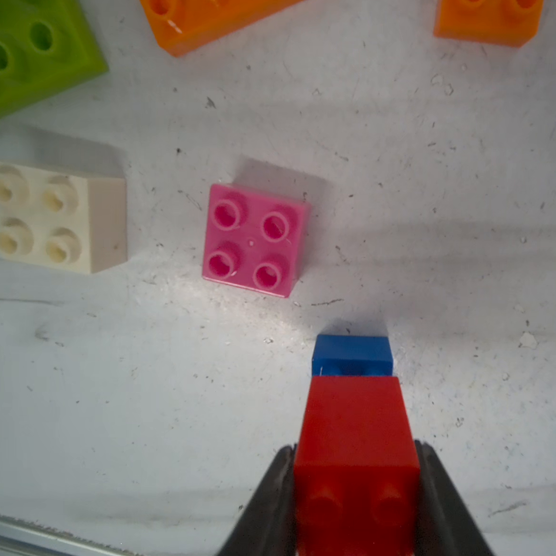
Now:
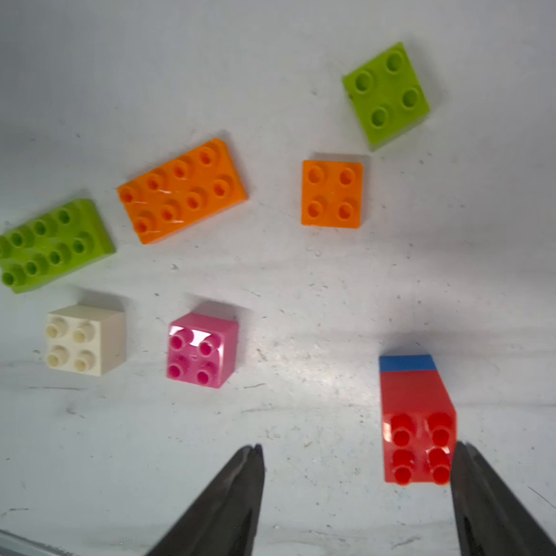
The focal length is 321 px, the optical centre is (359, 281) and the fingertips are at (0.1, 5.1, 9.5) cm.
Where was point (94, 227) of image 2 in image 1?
[69, 14]
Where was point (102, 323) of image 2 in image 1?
[89, 183]
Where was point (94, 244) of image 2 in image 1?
[72, 40]
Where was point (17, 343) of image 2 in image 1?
out of view
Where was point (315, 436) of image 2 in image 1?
[408, 375]
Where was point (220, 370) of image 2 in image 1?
[291, 268]
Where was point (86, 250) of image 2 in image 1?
[57, 47]
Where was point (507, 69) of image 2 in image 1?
out of view
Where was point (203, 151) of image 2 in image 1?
out of view
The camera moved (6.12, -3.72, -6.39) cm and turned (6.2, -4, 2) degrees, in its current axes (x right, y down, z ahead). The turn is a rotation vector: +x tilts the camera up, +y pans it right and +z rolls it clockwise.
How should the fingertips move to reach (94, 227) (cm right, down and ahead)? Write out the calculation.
Same point in image 1: (69, 14)
Lens distortion: small
Corrected for the turn = (69, 14) rotated by (-6.2, 4, -2) degrees = (119, 89)
Parallax in y = 89 - 227 = -138 px
Pixels from centre = 89 - 281 = -192 px
Depth = (focal length * move down - pixels from centre * move ahead) / parallax = (321 * (-3.72) - (-192) * (-6.39)) / (-138) = (-1194.12 - 1226.88) / (-138) = -2421 / (-138) = 17.5 cm
Right of the camera: about -14.5 cm
Down from the camera: about -2.7 cm
From the fingertips = (right, down, depth) - fingertips = (-14.5, -2.7, 17.5) - (0.1, 5.1, 9.5) = (-14.6, -7.8, 8.0) cm
Between the fingers? no
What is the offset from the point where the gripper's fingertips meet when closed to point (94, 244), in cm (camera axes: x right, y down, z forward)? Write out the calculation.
Same point in image 1: (72, 40)
Lens distortion: small
Corrected for the turn = (72, 40) rotated by (-6.2, 4, -2) degrees = (120, 110)
Parallax in y = 110 - 244 = -134 px
Pixels from centre = 110 - 281 = -171 px
Depth = (focal length * move down - pixels from centre * move ahead) / parallax = (321 * (-3.72) - (-171) * (-6.39)) / (-134) = (-1194.12 - 1092.69) / (-134) = -2286.81 / (-134) = 17.1 cm
Right of the camera: about -14.1 cm
Down from the camera: about -1.8 cm
From the fingertips = (right, down, depth) - fingertips = (-14.1, -1.8, 17.1) - (0.1, 5.1, 9.5) = (-14.2, -6.9, 7.6) cm
Between the fingers? no
